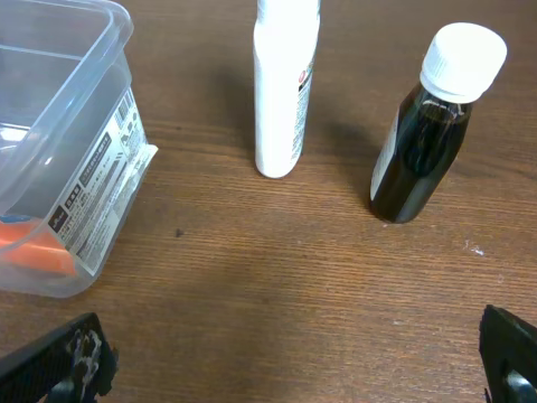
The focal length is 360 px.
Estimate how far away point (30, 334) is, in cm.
18.8
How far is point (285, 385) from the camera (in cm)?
17.8
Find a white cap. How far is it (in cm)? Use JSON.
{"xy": [465, 55], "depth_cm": 14.9}
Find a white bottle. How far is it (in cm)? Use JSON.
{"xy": [282, 141], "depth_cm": 21.9}
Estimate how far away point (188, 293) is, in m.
0.202
